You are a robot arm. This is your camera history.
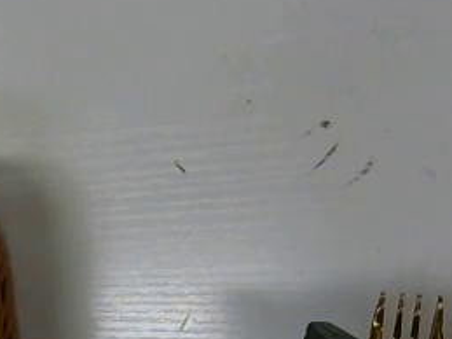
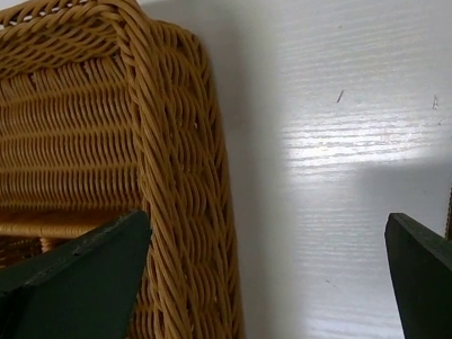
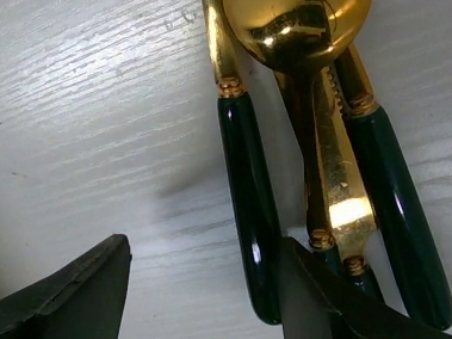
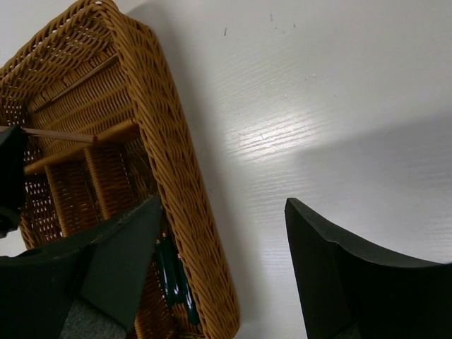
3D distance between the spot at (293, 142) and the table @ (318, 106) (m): 0.04
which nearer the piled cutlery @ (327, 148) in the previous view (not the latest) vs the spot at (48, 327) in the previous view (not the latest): spot at (48, 327) in the previous view (not the latest)
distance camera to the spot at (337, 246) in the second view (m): 0.23
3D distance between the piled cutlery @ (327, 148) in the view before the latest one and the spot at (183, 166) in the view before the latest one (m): 0.05
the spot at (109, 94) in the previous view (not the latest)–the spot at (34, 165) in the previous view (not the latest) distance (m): 0.04
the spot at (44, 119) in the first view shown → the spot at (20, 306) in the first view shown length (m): 0.08
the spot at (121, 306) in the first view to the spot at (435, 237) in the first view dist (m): 0.12
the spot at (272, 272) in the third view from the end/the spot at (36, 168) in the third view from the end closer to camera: spot at (272, 272) in the third view from the end
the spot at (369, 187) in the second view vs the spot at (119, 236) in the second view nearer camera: spot at (119, 236) in the second view
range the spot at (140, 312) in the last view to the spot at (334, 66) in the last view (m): 0.32
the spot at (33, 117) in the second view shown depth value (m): 0.35
